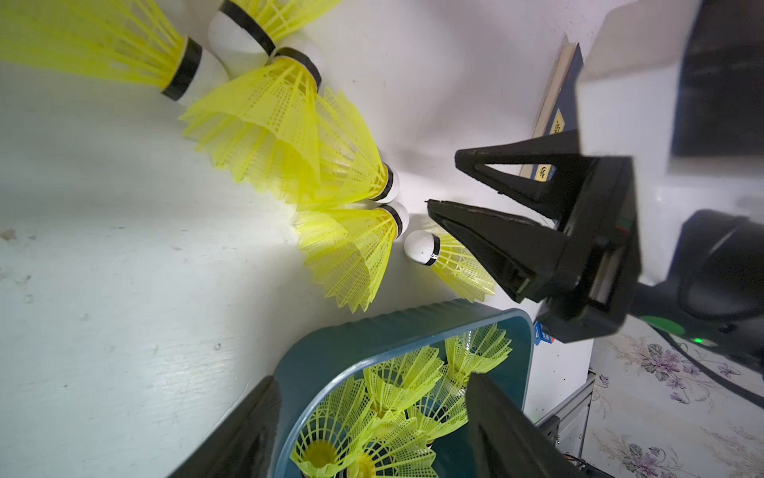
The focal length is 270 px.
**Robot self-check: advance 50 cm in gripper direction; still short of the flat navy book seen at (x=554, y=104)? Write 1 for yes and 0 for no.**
0

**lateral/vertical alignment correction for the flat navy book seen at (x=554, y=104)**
right 21.1 cm, then up 7.5 cm

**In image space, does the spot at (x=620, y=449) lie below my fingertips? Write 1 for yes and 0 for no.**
1

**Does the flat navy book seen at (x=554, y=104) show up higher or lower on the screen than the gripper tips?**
higher

